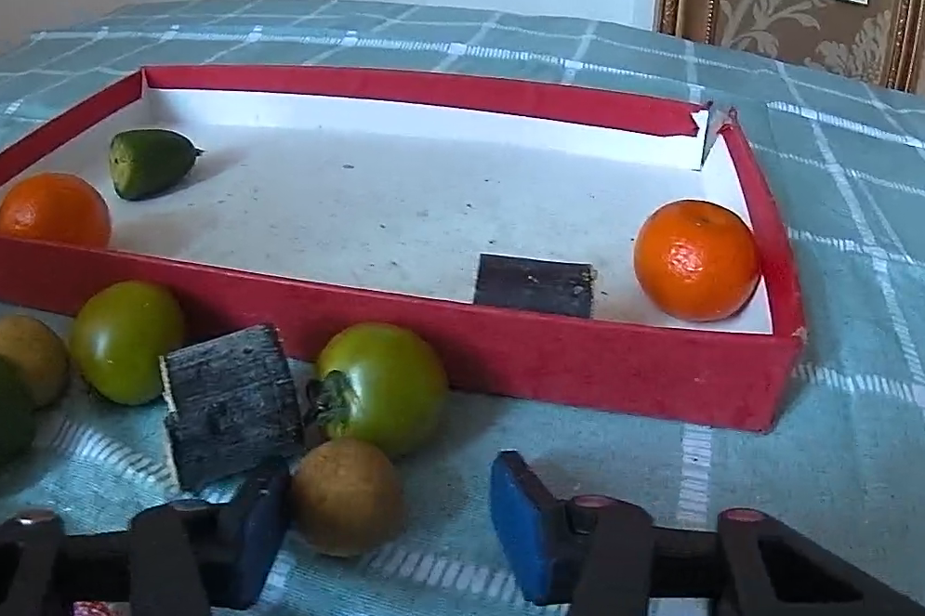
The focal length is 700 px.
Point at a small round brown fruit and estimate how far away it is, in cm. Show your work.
Pixel: (348, 486)
Edge pixels: (337, 440), (355, 554)
Span in pixels = sqrt((355 - 337)^2 + (554 - 440)^2) = 115 px
True span: about 2.5 cm
Distance = focal length * true span / span in pixels = 700 * 2.5 / 115 = 15.2 cm
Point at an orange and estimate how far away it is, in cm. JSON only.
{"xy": [693, 247], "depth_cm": 21.0}
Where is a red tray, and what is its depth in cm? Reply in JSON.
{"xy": [724, 373], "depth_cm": 17.2}
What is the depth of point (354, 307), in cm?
18.6
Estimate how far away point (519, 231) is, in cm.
27.5
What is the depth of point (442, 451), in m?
0.181
